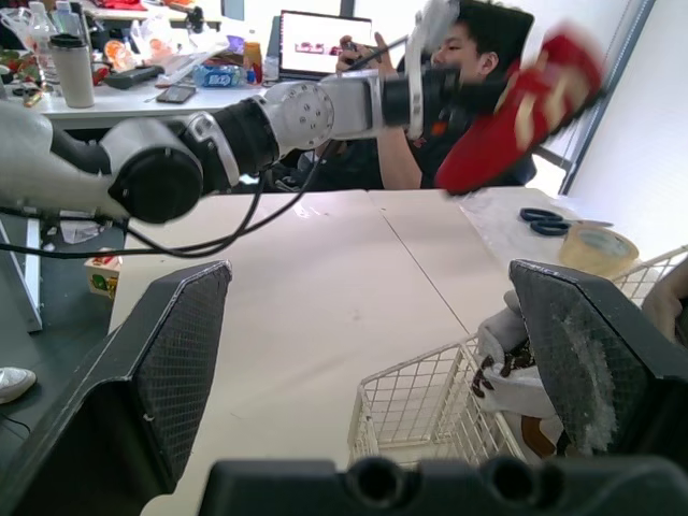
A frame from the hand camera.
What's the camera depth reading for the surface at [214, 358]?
About 9.1 cm
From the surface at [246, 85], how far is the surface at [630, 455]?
About 153.3 cm
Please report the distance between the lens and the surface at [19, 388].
About 115.6 cm
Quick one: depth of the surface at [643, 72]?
About 88.8 cm
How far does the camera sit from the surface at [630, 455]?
About 6.2 cm
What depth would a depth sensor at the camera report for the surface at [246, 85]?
About 141.3 cm
